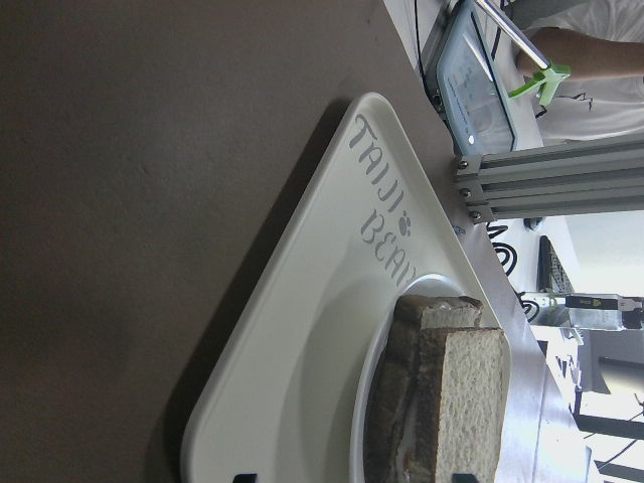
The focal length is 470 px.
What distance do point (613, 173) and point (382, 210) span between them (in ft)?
0.640

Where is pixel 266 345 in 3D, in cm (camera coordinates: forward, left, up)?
(23.5, 2.8, -5.1)

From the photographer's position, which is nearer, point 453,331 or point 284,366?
point 284,366

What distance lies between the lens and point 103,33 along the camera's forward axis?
0.175 meters

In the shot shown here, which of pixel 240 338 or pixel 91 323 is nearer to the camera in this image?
pixel 91 323

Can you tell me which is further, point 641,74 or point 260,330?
point 641,74

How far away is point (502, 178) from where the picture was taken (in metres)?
0.416

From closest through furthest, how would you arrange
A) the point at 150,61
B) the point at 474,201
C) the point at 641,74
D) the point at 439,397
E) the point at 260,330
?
the point at 150,61
the point at 260,330
the point at 439,397
the point at 474,201
the point at 641,74

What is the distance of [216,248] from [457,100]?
56.1 centimetres

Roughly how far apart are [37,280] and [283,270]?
0.118 meters

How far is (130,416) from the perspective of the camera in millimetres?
178

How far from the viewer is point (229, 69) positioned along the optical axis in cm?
22.5

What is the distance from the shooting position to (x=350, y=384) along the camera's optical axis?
29.3 centimetres

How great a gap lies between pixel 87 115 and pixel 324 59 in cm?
16.0

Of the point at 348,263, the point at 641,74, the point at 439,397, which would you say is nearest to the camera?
the point at 439,397

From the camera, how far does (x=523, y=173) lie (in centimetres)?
40.2

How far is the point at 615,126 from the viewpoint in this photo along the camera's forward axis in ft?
4.062

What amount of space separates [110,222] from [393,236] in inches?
8.50

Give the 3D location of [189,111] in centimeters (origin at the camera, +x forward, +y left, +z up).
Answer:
(20.6, 5.8, 5.9)

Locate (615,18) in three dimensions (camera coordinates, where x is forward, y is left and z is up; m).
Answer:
(1.041, -0.656, 0.506)

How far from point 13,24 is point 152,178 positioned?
0.220 feet

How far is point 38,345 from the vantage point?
15.4 centimetres

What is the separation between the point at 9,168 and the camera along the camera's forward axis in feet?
0.489
